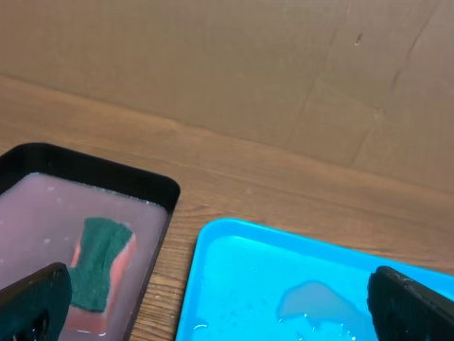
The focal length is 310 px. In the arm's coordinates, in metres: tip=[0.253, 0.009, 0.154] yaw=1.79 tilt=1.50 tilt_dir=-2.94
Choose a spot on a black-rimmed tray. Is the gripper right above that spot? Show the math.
Black-rimmed tray: pixel (40, 155)
Where the gripper would land: below the picture
Offset right in the picture ≈ -0.174 m
Offset up in the picture ≈ 0.245 m
Picture right, in the arm's axes = (cos(yaw), sin(yaw)) = (cos(1.79), sin(1.79)) = (-0.217, 0.976)
Picture up, in the arm's axes = (-sin(yaw), cos(yaw)) = (-0.976, -0.217)
Move = offset right · picture right + offset up · picture up = -0.174 · (-0.217, 0.976) + 0.245 · (-0.976, -0.217) = (-0.201, -0.223) m
Target = tip + move = (0.253, 0.009) + (-0.201, -0.223) = (0.052, -0.214) m
Distance to move = √((-0.201)² + (-0.223)²) = 0.300 m
Lined up (within 0.02 m)? 0.300 ≥ 0.02, so no
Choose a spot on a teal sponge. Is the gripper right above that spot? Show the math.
Teal sponge: pixel (101, 260)
Where the gripper would land: below the picture
Offset right in the picture ≈ -0.061 m
Offset up in the picture ≈ 0.113 m
Picture right, in the arm's axes = (cos(yaw), sin(yaw)) = (cos(1.79), sin(1.79)) = (-0.217, 0.976)
Picture up, in the arm's axes = (-sin(yaw), cos(yaw)) = (-0.976, -0.217)
Move = offset right · picture right + offset up · picture up = -0.061 · (-0.217, 0.976) + 0.113 · (-0.976, -0.217) = (-0.097, -0.084) m
Target = tip + move = (0.253, 0.009) + (-0.097, -0.084) = (0.156, -0.075) m
Distance to move = √((-0.097)² + (-0.084)²) = 0.128 m
Lined up (within 0.02 m)? 0.128 ≥ 0.02, so no
